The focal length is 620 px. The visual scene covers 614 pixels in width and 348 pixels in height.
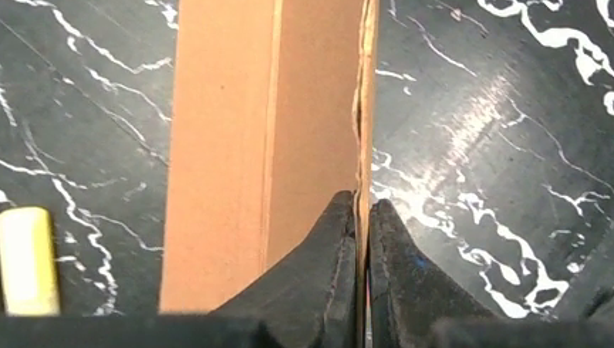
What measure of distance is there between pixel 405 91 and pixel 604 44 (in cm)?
13.6

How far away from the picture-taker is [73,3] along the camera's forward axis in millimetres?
339

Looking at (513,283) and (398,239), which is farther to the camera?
(513,283)

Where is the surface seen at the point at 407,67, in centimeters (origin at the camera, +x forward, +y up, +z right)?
(35.8, 6.3, 6.0)

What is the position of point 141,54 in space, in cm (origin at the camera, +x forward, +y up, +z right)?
(34.3, 6.6, -8.9)

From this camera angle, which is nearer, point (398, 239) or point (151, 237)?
point (398, 239)

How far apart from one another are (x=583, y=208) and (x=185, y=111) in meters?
0.258

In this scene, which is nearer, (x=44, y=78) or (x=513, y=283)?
(x=44, y=78)

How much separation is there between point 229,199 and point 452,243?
179 millimetres

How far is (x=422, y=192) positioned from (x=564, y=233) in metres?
0.096

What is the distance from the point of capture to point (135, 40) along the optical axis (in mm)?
343

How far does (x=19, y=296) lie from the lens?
0.324 m

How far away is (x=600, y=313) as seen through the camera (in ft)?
1.237

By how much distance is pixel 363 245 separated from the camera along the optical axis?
0.424ft

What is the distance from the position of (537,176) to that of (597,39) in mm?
98

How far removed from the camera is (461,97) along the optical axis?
14.22 inches

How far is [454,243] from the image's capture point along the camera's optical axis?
1.188 feet

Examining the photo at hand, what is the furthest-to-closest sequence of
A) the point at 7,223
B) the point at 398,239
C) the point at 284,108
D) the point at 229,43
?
1. the point at 7,223
2. the point at 229,43
3. the point at 284,108
4. the point at 398,239

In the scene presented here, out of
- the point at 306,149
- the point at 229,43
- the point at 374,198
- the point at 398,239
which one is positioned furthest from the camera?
the point at 374,198

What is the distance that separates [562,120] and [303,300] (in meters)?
0.329

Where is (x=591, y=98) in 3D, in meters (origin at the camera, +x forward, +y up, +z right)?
(0.370, 0.047, 0.181)

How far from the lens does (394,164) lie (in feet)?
1.174

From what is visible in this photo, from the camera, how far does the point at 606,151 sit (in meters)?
0.371
